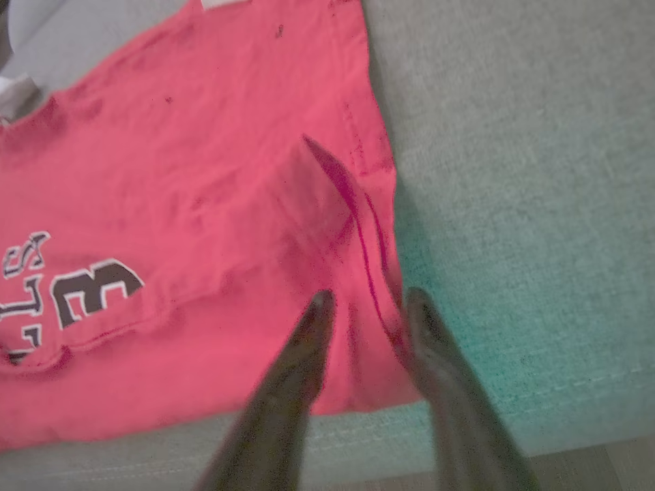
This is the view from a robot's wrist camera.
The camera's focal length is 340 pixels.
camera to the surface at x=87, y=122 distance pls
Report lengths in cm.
I'd say 23.1 cm.
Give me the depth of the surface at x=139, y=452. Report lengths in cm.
Maybe 18.8 cm.
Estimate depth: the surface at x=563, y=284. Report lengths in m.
Looks like 0.107 m.
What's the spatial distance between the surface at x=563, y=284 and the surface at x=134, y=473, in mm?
The distance is about 242 mm.
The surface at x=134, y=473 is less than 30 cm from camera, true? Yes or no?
yes
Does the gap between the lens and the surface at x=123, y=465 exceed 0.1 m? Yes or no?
yes
